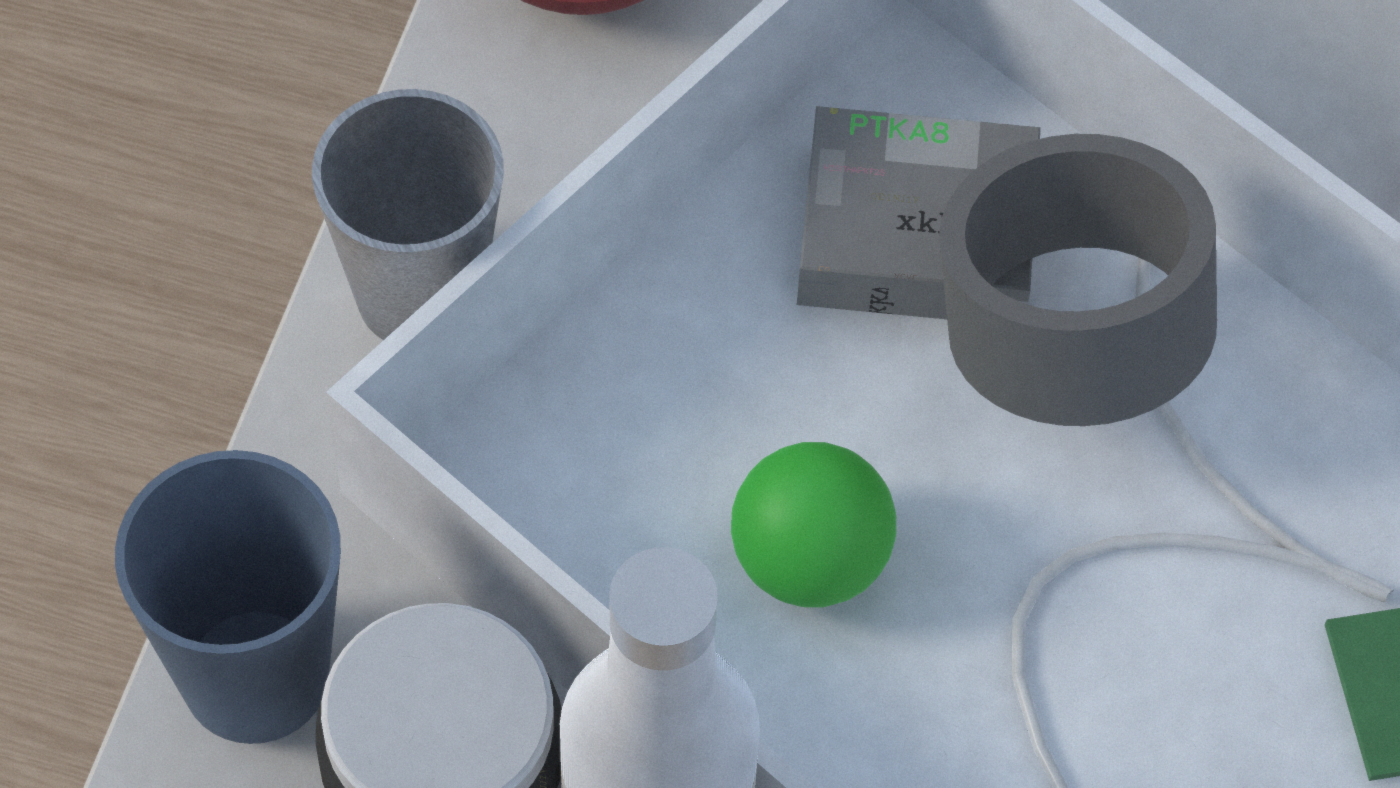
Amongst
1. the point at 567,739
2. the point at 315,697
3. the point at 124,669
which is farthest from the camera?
the point at 124,669

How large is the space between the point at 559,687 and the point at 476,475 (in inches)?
3.36

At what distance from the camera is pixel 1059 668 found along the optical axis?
1.232 m

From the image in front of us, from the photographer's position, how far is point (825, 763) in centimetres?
121.4

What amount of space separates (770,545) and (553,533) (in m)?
0.090

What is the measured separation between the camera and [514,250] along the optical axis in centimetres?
122.6

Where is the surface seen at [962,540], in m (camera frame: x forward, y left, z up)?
(1.255, -0.092, -0.051)

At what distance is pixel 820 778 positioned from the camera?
121.1 cm

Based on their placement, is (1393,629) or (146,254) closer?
(1393,629)

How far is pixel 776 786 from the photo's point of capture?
1.138m

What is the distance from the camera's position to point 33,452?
6.501ft

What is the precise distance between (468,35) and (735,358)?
0.565 ft

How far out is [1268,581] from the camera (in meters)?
1.249

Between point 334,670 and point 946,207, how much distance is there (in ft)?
0.905

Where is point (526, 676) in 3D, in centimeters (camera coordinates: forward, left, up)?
(110.8, 5.4, -8.7)

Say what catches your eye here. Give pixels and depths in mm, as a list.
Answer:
- box (891, 208): 1286 mm
- bottle (660, 689): 1011 mm

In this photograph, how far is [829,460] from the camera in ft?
3.964

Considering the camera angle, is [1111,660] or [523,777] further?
[1111,660]
